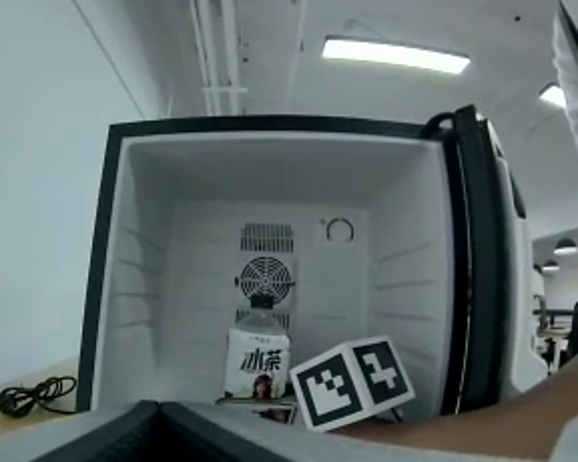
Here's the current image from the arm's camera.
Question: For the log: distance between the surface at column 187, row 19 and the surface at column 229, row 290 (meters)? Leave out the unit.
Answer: 2.953

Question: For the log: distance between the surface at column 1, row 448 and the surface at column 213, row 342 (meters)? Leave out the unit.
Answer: 0.464

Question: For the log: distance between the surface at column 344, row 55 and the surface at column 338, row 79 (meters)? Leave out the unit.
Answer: 1.529

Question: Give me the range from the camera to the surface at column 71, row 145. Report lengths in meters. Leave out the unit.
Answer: 0.963

